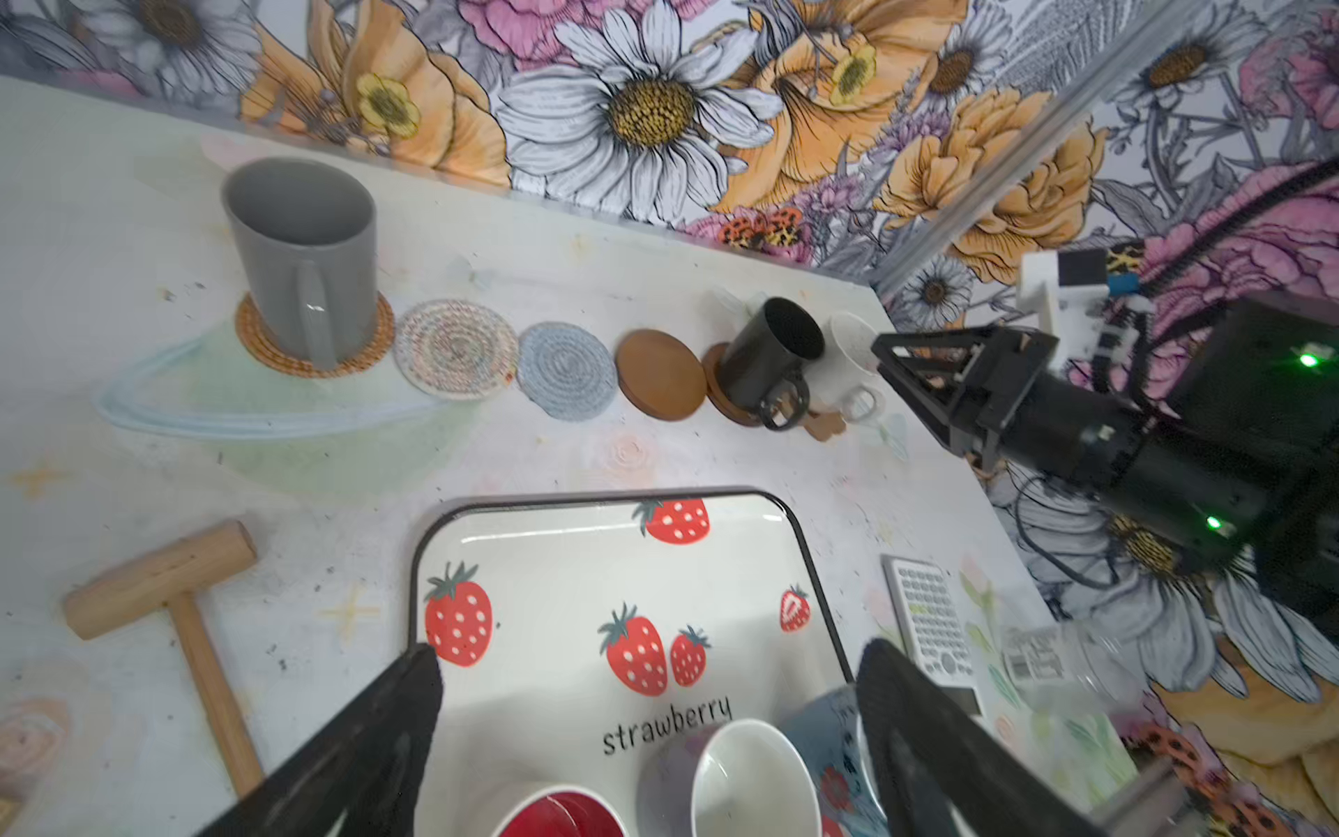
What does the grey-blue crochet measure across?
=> 99 millimetres
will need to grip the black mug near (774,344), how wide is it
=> 83 millimetres
